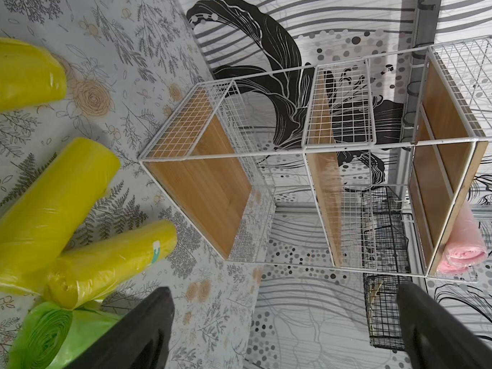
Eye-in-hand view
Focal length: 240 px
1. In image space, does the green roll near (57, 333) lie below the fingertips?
Yes.
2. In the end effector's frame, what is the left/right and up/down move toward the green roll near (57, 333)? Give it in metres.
0.208 meters left / 0.148 meters down.
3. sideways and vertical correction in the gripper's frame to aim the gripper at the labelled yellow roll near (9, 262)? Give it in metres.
0.208 meters left / 0.061 meters down.
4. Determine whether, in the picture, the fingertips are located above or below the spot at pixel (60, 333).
Above.
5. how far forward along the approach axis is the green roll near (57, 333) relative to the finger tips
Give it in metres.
Around 0.068 meters.
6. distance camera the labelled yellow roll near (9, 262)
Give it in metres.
Around 0.184 meters.
